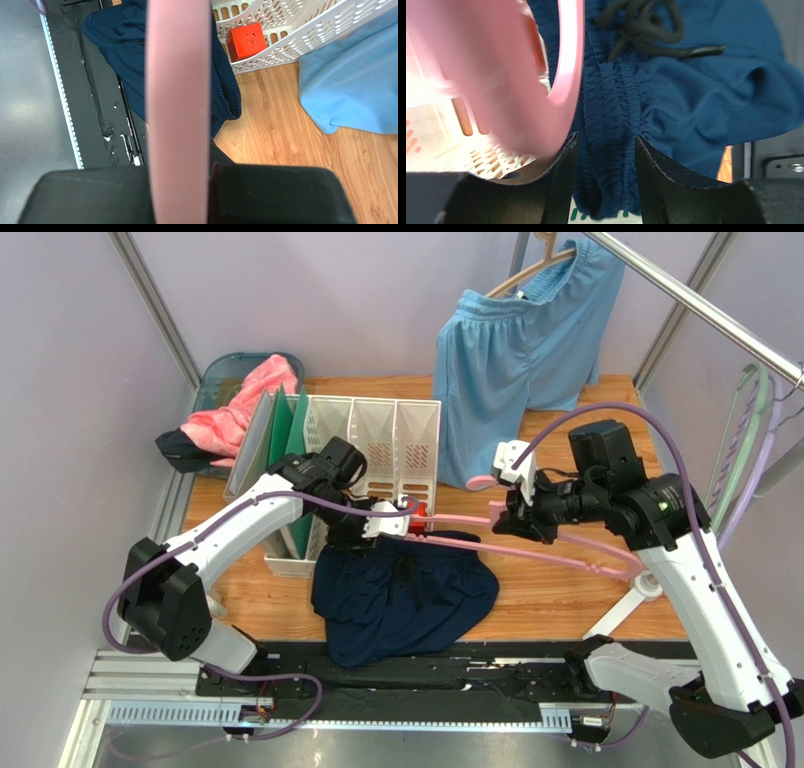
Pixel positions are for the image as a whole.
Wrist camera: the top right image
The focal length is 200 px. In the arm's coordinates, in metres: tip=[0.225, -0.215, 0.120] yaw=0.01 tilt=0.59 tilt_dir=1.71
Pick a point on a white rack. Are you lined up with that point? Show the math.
White rack: at (434, 107)
Where the gripper would land: (606, 139)
Offset right in the picture ≈ -0.230 m
Offset up in the picture ≈ -0.008 m, ignoring height (the point only appears above the landing spot because of the viewpoint)
Picture right, in the arm's axes = (cos(yaw), sin(yaw)) = (cos(0.01), sin(0.01)) = (1.000, 0.010)
Picture up, in the arm's axes = (-sin(yaw), cos(yaw)) = (-0.010, 1.000)
Move = offset right · picture right + offset up · picture up = -0.230 · (1.000, 0.010) + (-0.008) · (-0.010, 1.000) = (-0.230, -0.010) m
New position = tip + move = (0.225, -0.215) + (-0.230, -0.010) = (-0.005, -0.225) m
Distance to move = √((-0.230)² + (-0.010)²) = 0.230 m
Lined up (within 0.02 m)? 0.230 ≥ 0.02, so no
